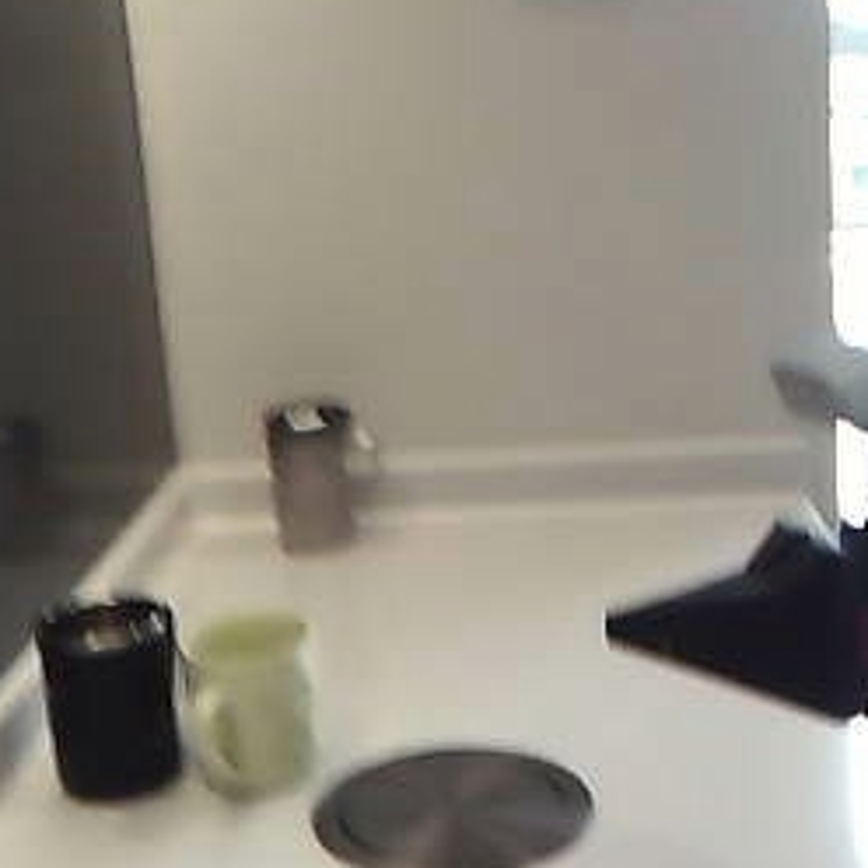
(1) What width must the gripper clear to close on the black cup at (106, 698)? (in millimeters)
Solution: Somewhere near 84 mm.
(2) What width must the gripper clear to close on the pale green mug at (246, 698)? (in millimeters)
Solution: Somewhere near 78 mm.
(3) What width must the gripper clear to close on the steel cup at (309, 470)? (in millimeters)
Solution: Somewhere near 79 mm.
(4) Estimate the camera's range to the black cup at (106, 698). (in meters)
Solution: It's 0.994 m away.
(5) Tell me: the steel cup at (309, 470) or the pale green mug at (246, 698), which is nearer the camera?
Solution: Looks like the pale green mug.
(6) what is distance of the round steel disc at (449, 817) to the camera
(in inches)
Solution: 36.8 in, roughly.
